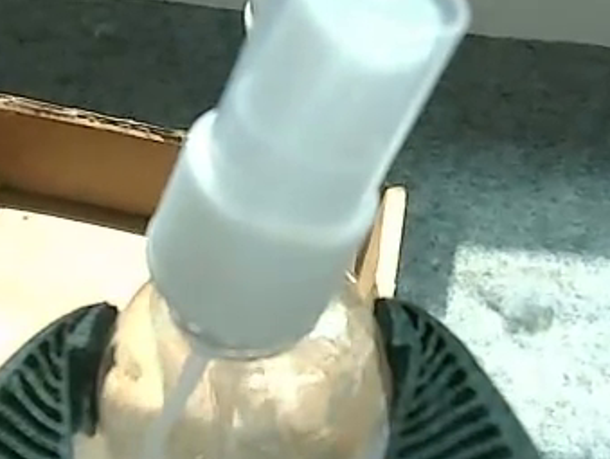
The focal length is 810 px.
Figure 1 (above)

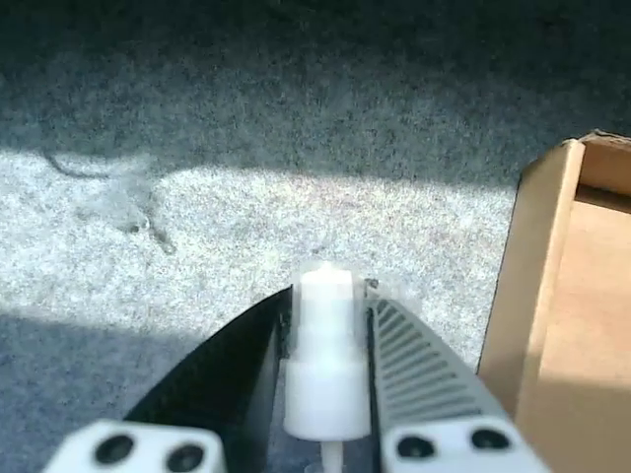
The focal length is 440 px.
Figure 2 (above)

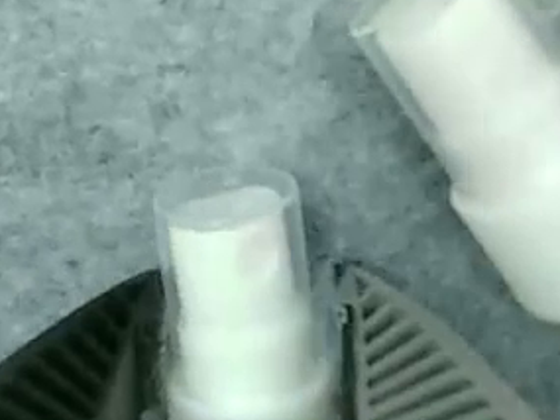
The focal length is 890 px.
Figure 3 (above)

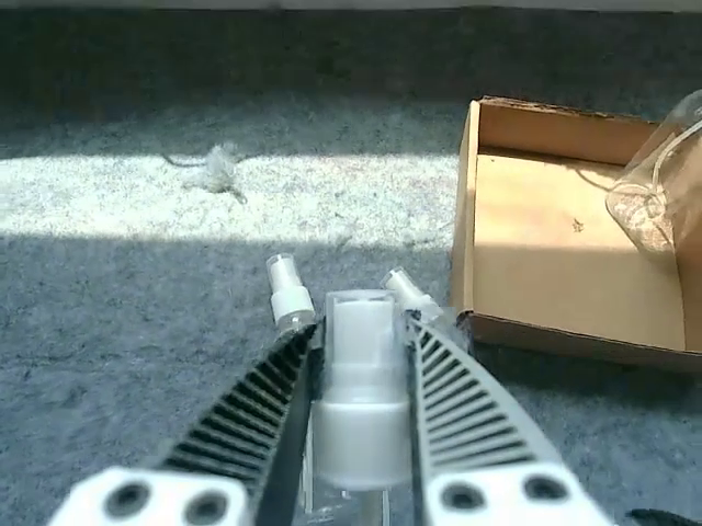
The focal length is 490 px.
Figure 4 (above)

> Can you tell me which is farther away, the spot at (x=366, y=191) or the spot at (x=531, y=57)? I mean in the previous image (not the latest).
the spot at (x=366, y=191)
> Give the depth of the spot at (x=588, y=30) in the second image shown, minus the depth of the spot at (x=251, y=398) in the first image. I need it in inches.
3.7 inches
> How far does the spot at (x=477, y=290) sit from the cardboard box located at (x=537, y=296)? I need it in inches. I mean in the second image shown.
1.6 inches
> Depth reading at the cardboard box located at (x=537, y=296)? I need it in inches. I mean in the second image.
6.1 inches
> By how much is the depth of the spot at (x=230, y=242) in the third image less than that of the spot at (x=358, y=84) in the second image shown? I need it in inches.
3.6 inches
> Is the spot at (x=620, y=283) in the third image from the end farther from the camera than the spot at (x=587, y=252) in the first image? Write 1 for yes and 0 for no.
0
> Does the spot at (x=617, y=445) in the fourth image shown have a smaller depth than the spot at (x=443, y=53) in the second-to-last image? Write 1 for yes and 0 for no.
0
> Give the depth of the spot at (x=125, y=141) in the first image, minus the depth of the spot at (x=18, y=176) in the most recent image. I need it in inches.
-2.6 inches
